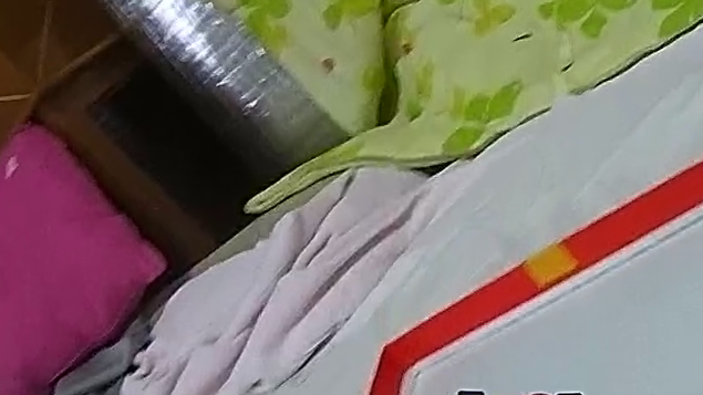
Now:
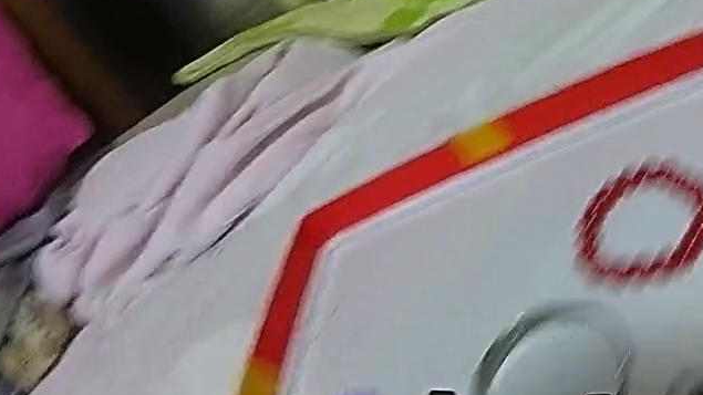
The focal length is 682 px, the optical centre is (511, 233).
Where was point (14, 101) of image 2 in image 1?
[88, 235]
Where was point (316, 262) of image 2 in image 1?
[402, 387]
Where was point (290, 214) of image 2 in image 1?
[373, 339]
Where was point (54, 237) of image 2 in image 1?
[137, 366]
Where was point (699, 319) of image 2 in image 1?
out of view
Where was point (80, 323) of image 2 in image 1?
out of view
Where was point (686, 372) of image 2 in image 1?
out of view
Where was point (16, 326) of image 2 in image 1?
out of view
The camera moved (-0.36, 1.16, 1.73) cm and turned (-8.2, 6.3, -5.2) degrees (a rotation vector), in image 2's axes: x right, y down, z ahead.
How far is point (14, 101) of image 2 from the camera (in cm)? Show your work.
Same point in image 1: (88, 235)
Lens distortion: too large to triangulate
Estimated depth ≈ 72.5 cm
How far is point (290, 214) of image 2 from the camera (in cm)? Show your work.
Same point in image 1: (373, 339)
Lens distortion: too large to triangulate
Estimated depth ≈ 51.6 cm
